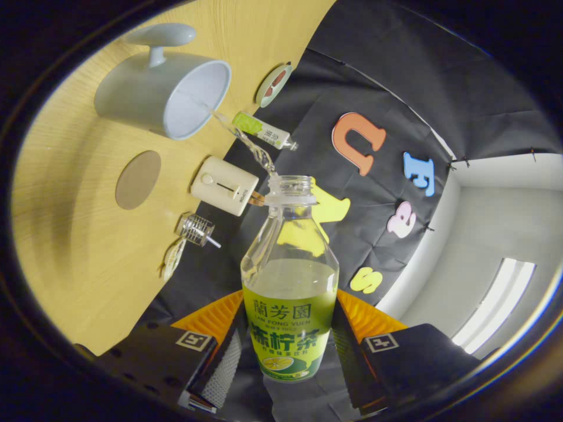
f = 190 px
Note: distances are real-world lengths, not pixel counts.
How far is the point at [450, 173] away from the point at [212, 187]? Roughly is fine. 1.59 m
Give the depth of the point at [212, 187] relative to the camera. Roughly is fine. 0.47 m
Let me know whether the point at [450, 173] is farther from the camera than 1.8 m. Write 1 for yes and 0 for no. 0
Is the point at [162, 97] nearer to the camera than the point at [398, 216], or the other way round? the point at [162, 97]
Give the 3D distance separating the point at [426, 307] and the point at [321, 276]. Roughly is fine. 1.64 m
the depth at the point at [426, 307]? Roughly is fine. 0.96 m
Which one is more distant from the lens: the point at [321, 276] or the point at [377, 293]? the point at [377, 293]
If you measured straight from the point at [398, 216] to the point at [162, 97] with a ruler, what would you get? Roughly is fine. 1.21 m
